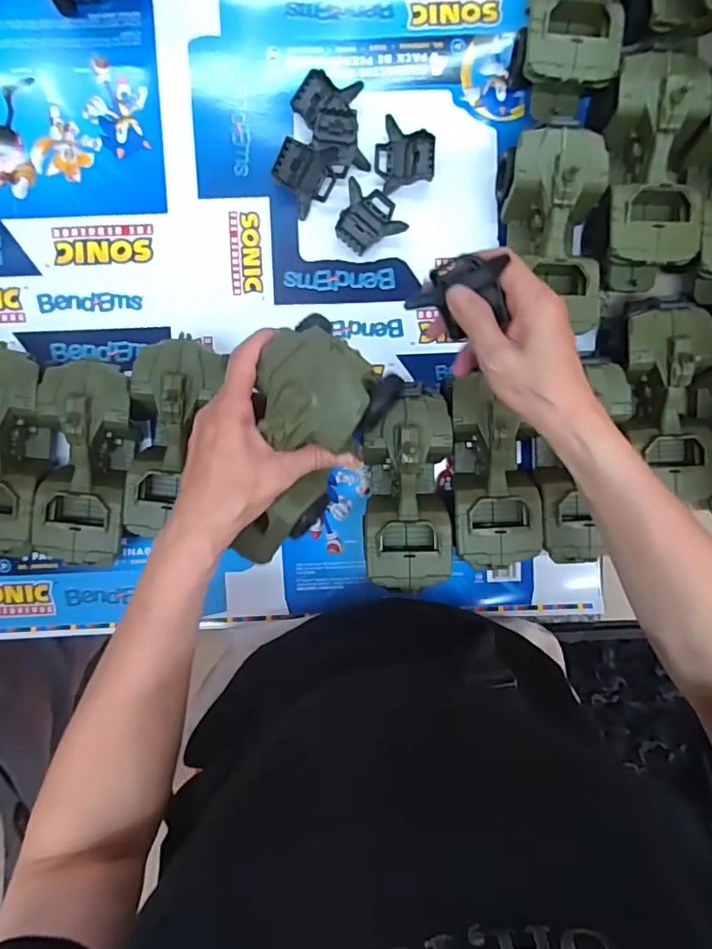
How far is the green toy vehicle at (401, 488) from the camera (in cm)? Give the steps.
Endpoints: (408, 383), (406, 593)
Actual span ≈ 19.8 cm
Span in the image = √((408 − 406)² + (593 − 383)²) = 210 px
Focal length ≈ 530 px
Depth = focal length × actual span ÷ span in the image = 530 × 19.8 ÷ 210 = 50.0 cm
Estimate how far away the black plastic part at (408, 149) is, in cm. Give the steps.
Endpoints: (388, 114), (388, 195)
Actual span ≈ 7.6 cm
Span in the image = 195 − 114 = 81 px
Depth = focal length × actual span ÷ span in the image = 530 × 7.6 ÷ 81 = 49.7 cm
